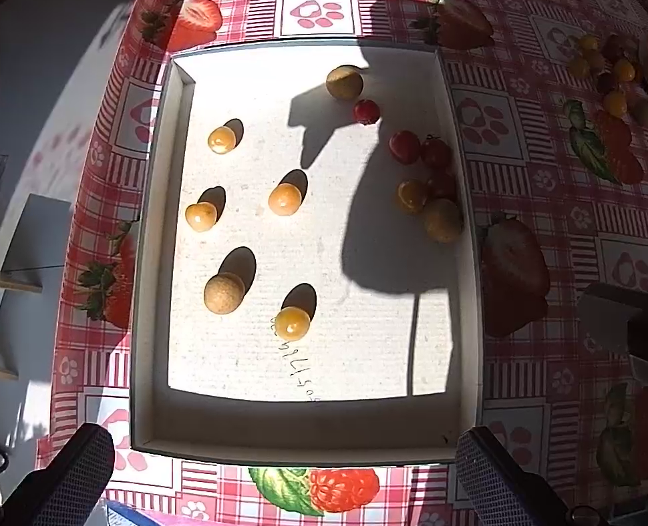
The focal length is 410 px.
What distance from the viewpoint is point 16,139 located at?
97.2 cm

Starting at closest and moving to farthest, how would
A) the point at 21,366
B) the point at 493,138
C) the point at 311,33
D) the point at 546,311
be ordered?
the point at 546,311 → the point at 493,138 → the point at 311,33 → the point at 21,366

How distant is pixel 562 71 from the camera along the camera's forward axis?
315mm

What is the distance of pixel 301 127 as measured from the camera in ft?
0.97

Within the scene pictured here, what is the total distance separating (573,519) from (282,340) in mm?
209

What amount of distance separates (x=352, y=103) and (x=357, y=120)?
0.91 inches

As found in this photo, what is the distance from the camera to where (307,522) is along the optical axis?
0.735 ft

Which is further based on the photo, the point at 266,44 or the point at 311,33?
the point at 311,33

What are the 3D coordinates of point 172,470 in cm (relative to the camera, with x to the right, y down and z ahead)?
(-9.9, 13.6, 23.5)

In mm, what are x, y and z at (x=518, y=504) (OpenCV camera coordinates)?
(44, 50, 71)

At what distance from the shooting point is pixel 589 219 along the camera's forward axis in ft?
0.91

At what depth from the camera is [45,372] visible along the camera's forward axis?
0.80 m

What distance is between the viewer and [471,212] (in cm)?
24.6

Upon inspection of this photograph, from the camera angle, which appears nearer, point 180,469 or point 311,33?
point 180,469

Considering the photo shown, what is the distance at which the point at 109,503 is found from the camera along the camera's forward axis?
0.23m

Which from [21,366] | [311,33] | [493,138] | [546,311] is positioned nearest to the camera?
[546,311]

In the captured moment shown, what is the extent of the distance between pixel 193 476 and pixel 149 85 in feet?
1.00

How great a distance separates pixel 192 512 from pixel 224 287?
0.15 meters

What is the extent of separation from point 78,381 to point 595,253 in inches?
15.04

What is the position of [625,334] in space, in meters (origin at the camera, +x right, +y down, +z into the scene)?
(0.073, 0.014, 0.079)

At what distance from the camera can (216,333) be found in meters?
0.26

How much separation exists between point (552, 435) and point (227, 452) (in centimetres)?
22.0
